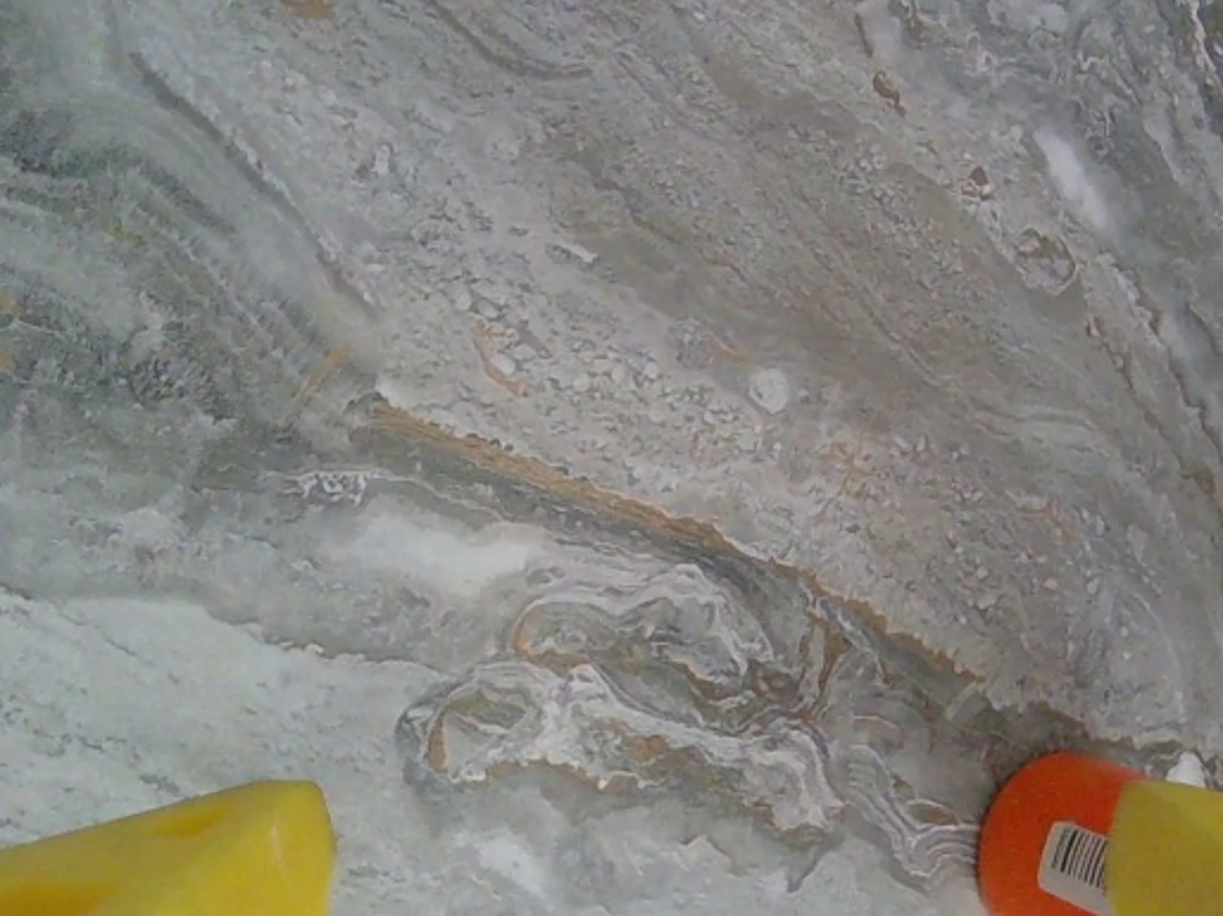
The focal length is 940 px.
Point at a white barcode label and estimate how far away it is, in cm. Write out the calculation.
Location: (1071, 869)
Endpoints: (1069, 903), (1100, 836)
Apparent size = √((1100 − 1069)² + (903 − 836)²) = 74 px
Actual size ≈ 1.7 cm
Distance = focal length × actual size / apparent size = 940 × 1.7 / 74 = 21.6 cm
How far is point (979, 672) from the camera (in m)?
0.24
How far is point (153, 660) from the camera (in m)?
0.16
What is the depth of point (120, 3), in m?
0.16
